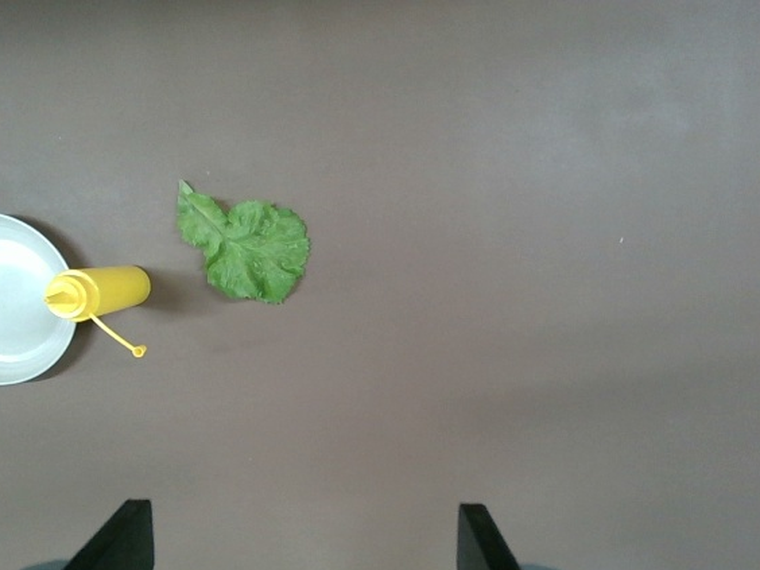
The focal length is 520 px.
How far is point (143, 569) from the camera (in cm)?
14.4
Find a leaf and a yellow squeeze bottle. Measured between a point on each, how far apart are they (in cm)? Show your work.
Leaf: pixel (255, 248), depth ≈ 59.4 cm
Yellow squeeze bottle: pixel (78, 295), depth ≈ 45.9 cm
Difference in the image plane ≈ 14.7 cm
Depth difference = 59.4 − 45.9 = 13.5 cm
Distance = √(difference in the image plane² + depth difference²) = √(14.7² + 13.5²) = 20.0 cm
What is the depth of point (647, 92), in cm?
57.7
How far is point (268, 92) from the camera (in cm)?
57.5
